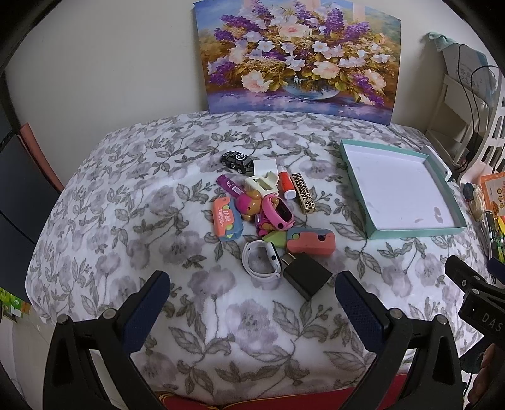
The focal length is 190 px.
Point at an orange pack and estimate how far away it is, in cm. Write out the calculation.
Position in the image: (226, 221)
Edge pixels: (212, 219), (240, 217)
Apparent size = √((240 - 212)² + (219 - 217)²) = 28 px
Actual size ≈ 4.2 cm
Depth = focal length · actual size / apparent size = 190 · 4.2 / 28 = 28.5 cm
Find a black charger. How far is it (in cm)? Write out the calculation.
Position in the image: (305, 274)
Edge pixels: (290, 283), (314, 259)
Apparent size = √((314 - 290)² + (283 - 259)²) = 34 px
Actual size ≈ 4.3 cm
Depth = focal length · actual size / apparent size = 190 · 4.3 / 34 = 24.0 cm
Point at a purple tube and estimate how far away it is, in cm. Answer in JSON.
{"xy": [230, 186], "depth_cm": 33.9}
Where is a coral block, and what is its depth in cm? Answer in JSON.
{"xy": [311, 241], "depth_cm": 25.7}
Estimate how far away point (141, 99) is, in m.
0.545
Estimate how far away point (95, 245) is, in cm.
29.9
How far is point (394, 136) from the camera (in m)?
0.433
